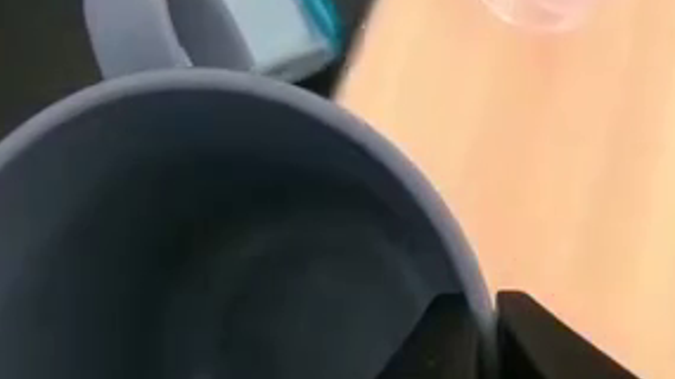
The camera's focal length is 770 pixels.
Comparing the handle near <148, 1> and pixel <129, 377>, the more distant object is pixel <129, 377>.
